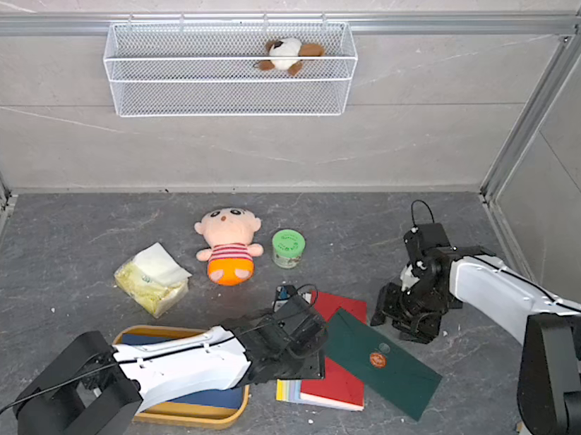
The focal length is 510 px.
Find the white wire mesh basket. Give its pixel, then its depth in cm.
(266, 68), 89.9 cm
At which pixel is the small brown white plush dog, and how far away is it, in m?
(277, 47), 0.891 m
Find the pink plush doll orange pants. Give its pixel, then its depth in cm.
(229, 230), 105.0 cm
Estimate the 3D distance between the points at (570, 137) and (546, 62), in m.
0.15
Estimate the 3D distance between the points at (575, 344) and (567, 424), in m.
0.09
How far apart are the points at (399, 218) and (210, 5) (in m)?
0.62
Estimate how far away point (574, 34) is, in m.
0.94
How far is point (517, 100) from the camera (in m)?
1.08
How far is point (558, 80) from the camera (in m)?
1.01
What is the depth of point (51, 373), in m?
0.51
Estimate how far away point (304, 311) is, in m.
0.68
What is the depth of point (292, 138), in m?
1.16
